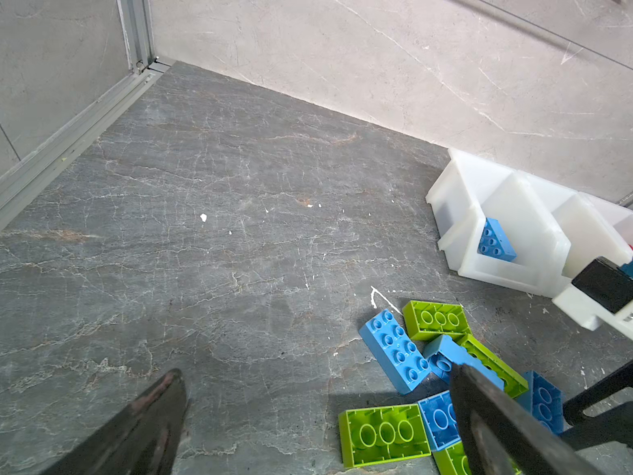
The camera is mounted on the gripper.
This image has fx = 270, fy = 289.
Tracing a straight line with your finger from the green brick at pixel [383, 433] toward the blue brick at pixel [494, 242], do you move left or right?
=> right
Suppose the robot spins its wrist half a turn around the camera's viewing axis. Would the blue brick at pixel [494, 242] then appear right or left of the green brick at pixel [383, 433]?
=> left
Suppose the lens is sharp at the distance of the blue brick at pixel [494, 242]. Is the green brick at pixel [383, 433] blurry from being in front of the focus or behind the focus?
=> in front of the focus
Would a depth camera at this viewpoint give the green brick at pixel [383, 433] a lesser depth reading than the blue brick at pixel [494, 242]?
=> yes
